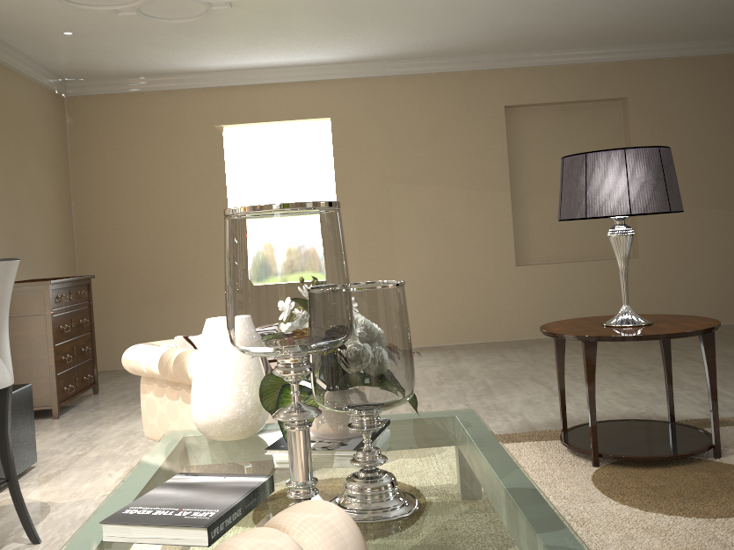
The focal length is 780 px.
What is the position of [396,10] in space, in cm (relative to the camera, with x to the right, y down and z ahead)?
(19, -170, 494)

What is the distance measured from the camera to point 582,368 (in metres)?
5.02

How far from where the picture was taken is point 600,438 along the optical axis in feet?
10.4

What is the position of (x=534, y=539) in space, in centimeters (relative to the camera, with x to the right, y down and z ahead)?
(118, 186, 562)

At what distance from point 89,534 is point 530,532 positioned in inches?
154

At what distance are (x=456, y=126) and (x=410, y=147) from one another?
424 mm

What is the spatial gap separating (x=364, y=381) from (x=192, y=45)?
14.3 ft

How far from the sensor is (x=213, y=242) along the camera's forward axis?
6.37 meters

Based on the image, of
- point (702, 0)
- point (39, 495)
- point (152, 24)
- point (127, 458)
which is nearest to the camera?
point (39, 495)

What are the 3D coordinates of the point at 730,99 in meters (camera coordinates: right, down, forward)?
(3.03, -1.46, 6.49)

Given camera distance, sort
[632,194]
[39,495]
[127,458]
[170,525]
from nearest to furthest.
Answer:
[170,525] → [632,194] → [39,495] → [127,458]

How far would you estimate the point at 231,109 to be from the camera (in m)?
6.33

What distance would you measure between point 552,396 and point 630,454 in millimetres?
1338

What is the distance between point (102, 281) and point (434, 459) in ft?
9.91

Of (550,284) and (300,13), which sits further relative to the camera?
(550,284)

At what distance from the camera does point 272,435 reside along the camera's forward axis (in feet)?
22.0

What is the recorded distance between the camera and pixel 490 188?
254 inches

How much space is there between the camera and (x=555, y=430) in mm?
3492

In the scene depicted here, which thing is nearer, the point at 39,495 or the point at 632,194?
the point at 632,194

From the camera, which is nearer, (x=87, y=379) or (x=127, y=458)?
(x=127, y=458)

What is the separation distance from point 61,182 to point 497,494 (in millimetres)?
4082

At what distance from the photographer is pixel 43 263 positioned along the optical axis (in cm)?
562

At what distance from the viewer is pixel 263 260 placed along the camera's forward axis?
143 cm
